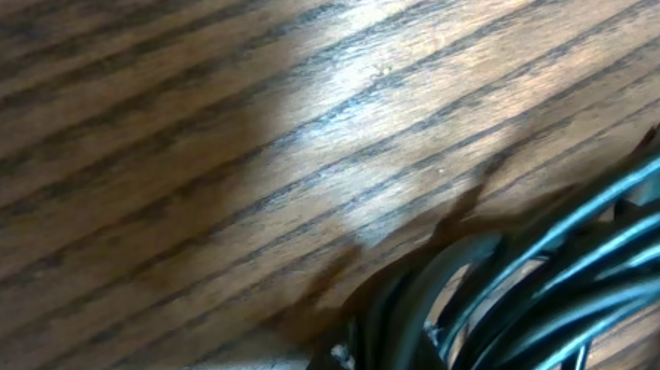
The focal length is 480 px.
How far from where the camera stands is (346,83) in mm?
81

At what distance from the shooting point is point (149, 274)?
3.25 inches

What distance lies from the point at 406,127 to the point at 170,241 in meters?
0.045

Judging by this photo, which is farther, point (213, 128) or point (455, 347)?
point (455, 347)

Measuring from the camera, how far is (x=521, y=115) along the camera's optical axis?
0.093 meters

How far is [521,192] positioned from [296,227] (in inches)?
1.93

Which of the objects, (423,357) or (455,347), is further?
(455,347)

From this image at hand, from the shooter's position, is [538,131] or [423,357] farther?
[538,131]

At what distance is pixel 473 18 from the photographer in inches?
3.26

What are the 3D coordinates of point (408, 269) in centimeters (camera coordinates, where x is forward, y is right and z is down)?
(9.6, 1.6, 1.7)

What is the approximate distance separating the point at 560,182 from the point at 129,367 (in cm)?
9.2

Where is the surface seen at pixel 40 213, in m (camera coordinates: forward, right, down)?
(0.075, -0.042, 0.004)

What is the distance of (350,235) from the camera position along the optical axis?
0.091 metres

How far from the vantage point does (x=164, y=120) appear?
7.5cm

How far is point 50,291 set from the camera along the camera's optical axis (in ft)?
0.259

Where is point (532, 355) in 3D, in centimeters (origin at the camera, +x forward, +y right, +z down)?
(9.2, 4.0, 3.4)

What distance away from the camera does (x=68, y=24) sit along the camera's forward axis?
6.7 cm

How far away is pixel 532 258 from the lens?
0.094 metres

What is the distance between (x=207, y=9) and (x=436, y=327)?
72 mm

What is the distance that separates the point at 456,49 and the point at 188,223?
0.181 ft

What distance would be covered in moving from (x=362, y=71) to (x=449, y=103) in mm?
19
